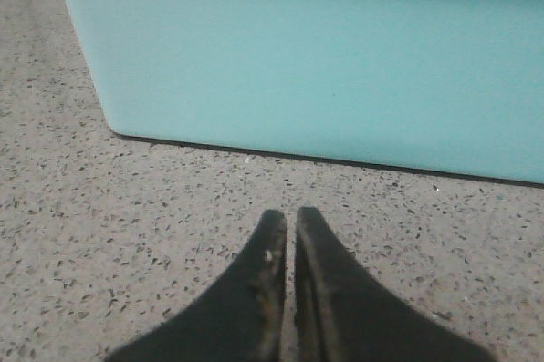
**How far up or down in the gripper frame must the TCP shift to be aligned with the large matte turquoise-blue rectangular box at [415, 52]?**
41 millimetres up.

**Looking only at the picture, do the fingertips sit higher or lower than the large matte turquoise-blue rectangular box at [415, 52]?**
Lower.

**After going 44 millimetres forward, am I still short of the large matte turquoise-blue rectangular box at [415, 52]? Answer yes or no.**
Yes.

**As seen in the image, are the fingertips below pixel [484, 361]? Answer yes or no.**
No.

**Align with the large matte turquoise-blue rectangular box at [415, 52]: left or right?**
Right.

